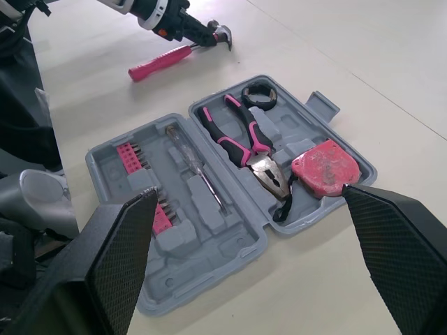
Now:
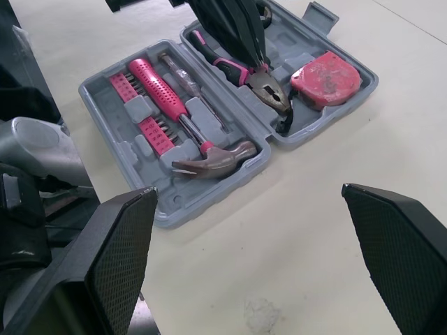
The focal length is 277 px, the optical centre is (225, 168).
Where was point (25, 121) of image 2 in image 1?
[33, 174]
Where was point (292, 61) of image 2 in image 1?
[293, 146]
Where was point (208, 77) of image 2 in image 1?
[211, 155]
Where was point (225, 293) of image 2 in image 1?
out of view
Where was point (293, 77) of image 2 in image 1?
[294, 163]
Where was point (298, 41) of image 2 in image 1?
[301, 124]
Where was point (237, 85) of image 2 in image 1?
[239, 166]
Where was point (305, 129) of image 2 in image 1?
[303, 220]
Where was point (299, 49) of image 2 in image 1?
[302, 133]
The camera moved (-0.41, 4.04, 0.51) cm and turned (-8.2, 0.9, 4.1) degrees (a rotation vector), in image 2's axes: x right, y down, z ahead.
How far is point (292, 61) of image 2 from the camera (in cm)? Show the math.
In image 1: (293, 146)
Lens distortion: small
Corrected for the turn = (293, 146) rotated by (8.2, -0.9, -4.1) degrees = (287, 101)
Disparity in y = 101 - 61 = 40 px
Pixels from centre = 101 - 168 = -67 px
Depth = (focal length * move down - pixels from centre * move ahead) / disparity = (277 * 4.04 - (-67) * 0.51) / 40 = (1119.08 - (-34.17)) / 40 = 1153.25 / 40 = 28.8 cm
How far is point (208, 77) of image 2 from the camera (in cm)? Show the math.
In image 1: (211, 155)
Lens distortion: small
Corrected for the turn = (211, 155) rotated by (8.2, -0.9, -4.1) degrees = (204, 116)
Disparity in y = 116 - 77 = 39 px
Pixels from centre = 116 - 168 = -52 px
Depth = (focal length * move down - pixels from centre * move ahead) / disparity = (277 * 4.04 - (-52) * 0.51) / 39 = (1119.08 - (-26.52)) / 39 = 1145.6 / 39 = 29.4 cm
